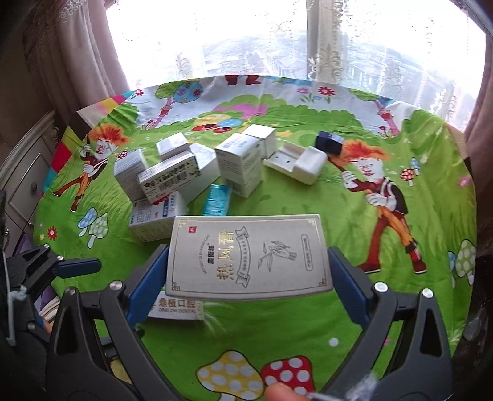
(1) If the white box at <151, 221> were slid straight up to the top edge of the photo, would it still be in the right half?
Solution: no
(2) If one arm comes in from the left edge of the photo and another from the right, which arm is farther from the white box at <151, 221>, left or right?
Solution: right
